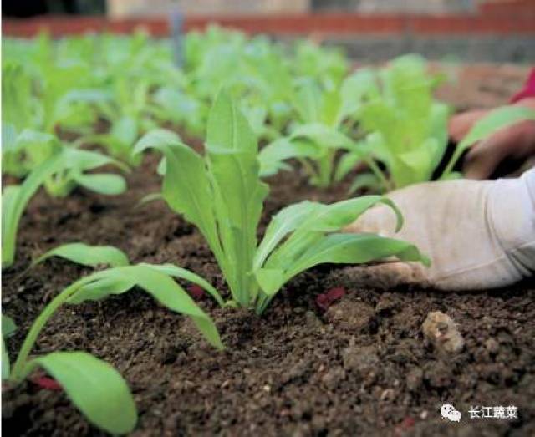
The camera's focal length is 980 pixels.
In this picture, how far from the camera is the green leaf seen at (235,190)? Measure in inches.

22 inches

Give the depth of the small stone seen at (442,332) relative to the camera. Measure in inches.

22 inches

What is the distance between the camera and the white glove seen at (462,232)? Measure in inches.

25 inches

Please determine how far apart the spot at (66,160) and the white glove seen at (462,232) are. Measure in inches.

11 inches

